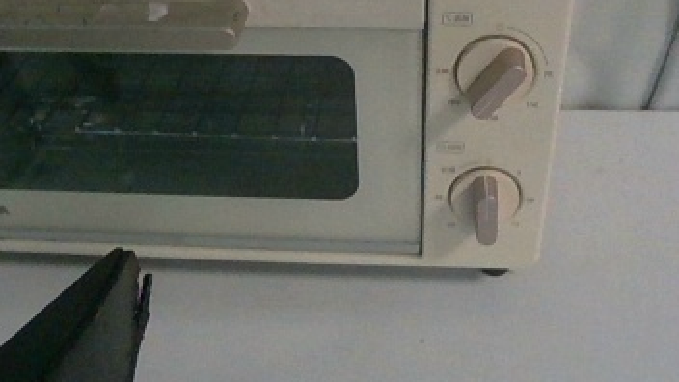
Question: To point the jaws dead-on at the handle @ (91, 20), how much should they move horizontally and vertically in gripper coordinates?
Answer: Move the gripper 12.2 centimeters left and 7.2 centimeters down.

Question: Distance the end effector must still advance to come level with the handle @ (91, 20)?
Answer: 22.2 centimeters forward.

